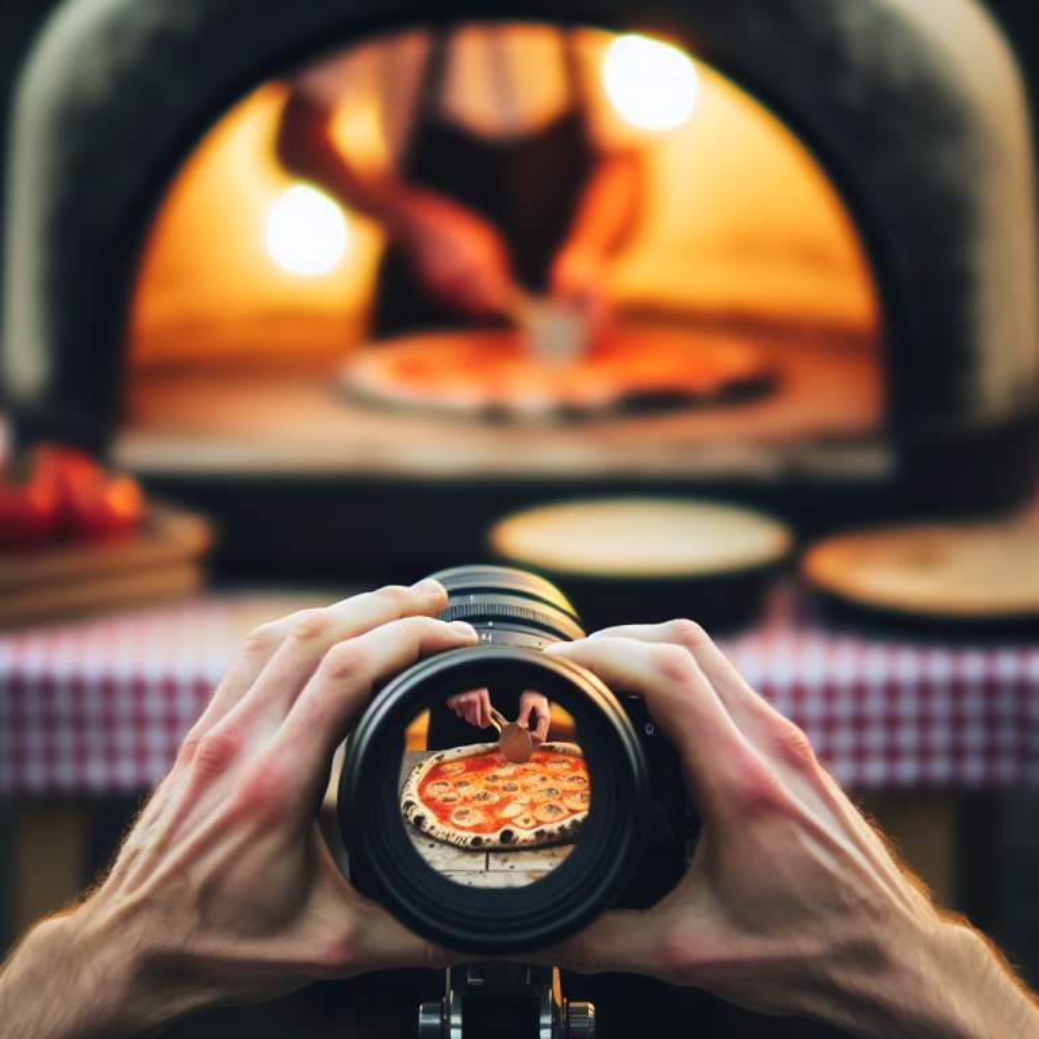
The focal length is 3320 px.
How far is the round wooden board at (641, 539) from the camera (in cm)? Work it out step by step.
Edge pixels: (489, 539), (792, 539)
Actual size ≈ 16.8 cm
Size in pixels = 792 - 489 = 303 px
Distance from the camera = focal length * actual size / size in pixels = 3320 * 16.8 / 303 = 184.1 cm
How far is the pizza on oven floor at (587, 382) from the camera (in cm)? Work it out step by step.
Edge pixels: (343, 382), (770, 368)
Actual size ≈ 27.4 cm
Size in pixels = sqrt((770 - 343)^2 + (382 - 368)^2) = 427 px
Distance from the camera = focal length * actual size / size in pixels = 3320 * 27.4 / 427 = 213.0 cm
